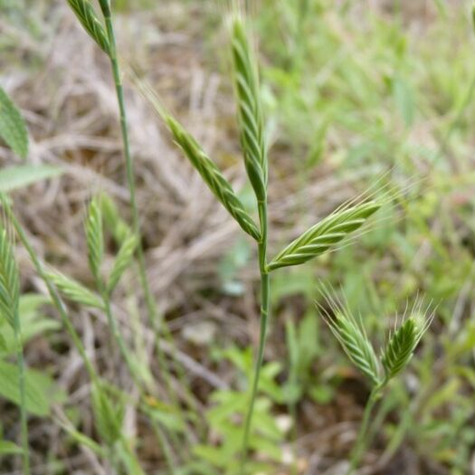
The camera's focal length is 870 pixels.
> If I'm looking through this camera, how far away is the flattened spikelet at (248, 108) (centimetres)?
13.1 centimetres.
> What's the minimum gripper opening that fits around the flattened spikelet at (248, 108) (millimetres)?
It measures about 3 millimetres.
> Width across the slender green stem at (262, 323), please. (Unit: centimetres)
I'd put it at 0.1 centimetres.
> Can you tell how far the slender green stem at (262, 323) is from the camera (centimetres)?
Roughly 16.6 centimetres.
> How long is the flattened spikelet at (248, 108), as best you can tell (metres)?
That's around 0.028 metres.
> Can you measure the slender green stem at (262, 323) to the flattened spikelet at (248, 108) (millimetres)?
I get 50 millimetres.
